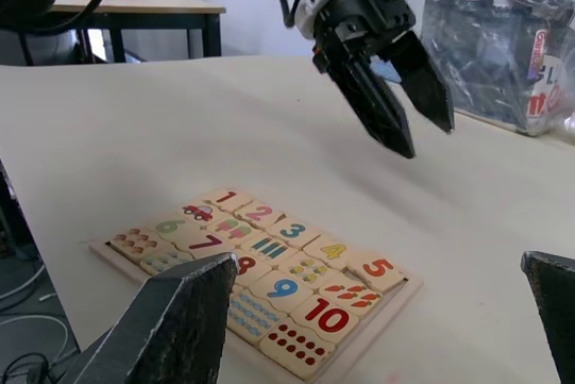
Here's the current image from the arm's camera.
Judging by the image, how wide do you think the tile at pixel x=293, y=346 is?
1.4 in
